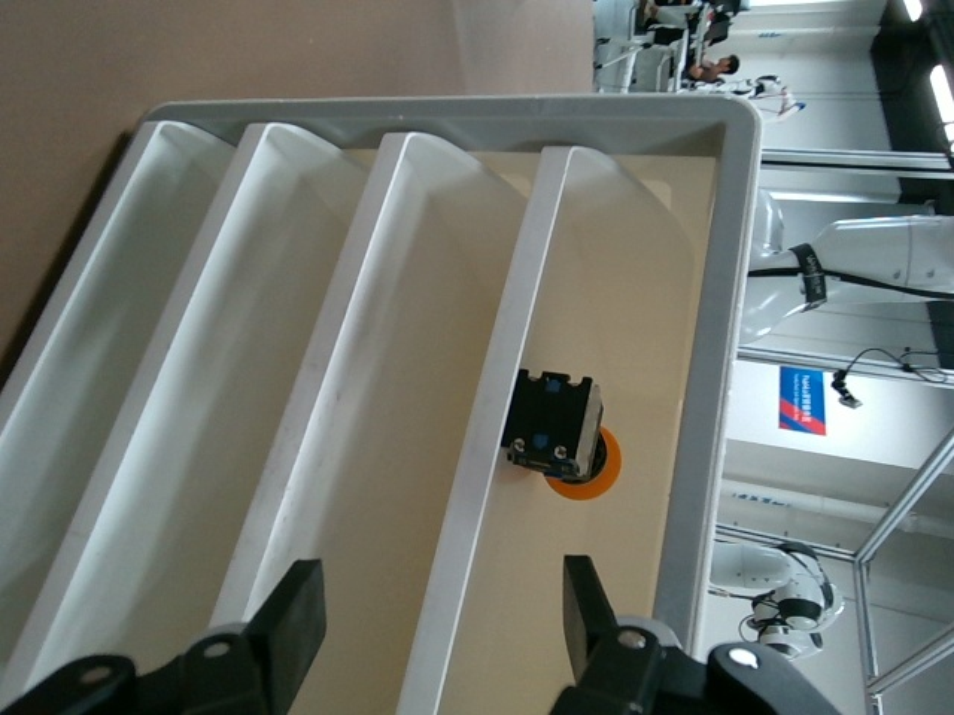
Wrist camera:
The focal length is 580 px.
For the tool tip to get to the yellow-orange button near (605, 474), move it 6.1 centimeters right, 1.1 centimeters up and 7.3 centimeters forward.
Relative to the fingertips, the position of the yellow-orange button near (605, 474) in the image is higher.
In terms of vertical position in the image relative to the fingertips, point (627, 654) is further down.
